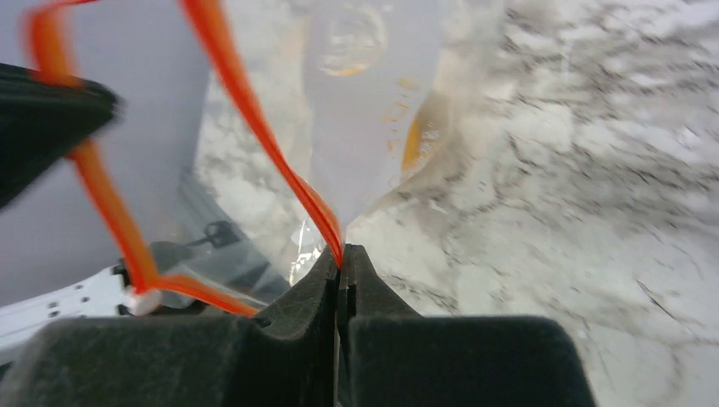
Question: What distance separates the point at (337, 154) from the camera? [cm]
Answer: Roughly 37.6 cm from the viewpoint.

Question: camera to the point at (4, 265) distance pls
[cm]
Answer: 56.5 cm or so.

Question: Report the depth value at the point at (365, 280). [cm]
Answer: Roughly 10.2 cm.

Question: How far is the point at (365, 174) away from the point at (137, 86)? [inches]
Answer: About 17.8 in.

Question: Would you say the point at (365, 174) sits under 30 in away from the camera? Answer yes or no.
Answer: Yes.

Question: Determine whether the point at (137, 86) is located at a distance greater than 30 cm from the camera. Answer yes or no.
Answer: Yes.

